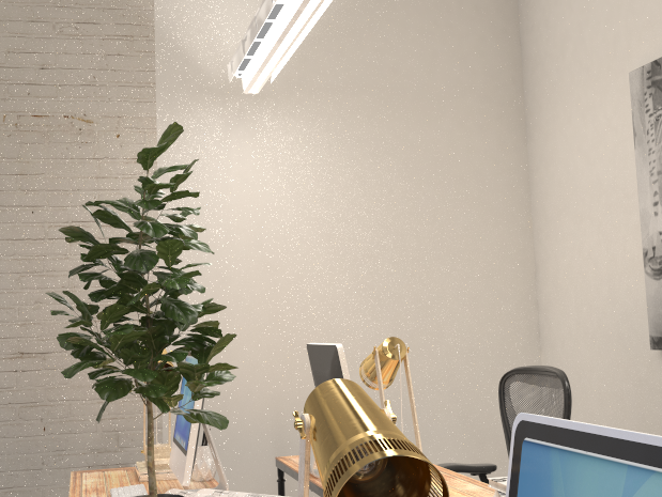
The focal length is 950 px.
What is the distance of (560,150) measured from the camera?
4.76 metres

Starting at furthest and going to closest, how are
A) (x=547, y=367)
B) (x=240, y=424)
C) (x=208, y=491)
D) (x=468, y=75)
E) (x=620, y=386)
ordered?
1. (x=468, y=75)
2. (x=240, y=424)
3. (x=620, y=386)
4. (x=547, y=367)
5. (x=208, y=491)

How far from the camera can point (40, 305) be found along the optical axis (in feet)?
14.5

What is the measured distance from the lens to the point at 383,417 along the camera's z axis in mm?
1063

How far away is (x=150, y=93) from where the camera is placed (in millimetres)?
4631

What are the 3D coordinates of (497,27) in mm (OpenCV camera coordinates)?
(908, -1206, 5142)

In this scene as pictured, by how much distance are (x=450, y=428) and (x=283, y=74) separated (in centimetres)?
199

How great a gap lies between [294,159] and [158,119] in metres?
0.71

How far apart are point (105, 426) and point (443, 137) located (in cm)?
225

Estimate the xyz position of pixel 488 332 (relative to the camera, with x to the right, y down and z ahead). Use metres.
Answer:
(0.82, 0.44, 4.97)

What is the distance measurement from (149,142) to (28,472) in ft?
5.38

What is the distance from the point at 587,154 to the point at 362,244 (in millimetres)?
1189

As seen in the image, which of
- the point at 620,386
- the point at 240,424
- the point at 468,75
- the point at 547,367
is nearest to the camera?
the point at 547,367

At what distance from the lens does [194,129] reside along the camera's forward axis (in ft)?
15.3

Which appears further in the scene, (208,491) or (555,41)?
(555,41)

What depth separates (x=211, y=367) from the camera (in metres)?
2.30

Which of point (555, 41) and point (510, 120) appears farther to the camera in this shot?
point (510, 120)

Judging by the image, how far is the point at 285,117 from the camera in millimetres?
4796

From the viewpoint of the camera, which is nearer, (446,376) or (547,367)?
(547,367)

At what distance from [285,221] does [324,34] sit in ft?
3.30

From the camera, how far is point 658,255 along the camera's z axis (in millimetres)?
3906

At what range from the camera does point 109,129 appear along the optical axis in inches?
180

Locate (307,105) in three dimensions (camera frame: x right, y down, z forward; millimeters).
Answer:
(-121, -734, 4830)
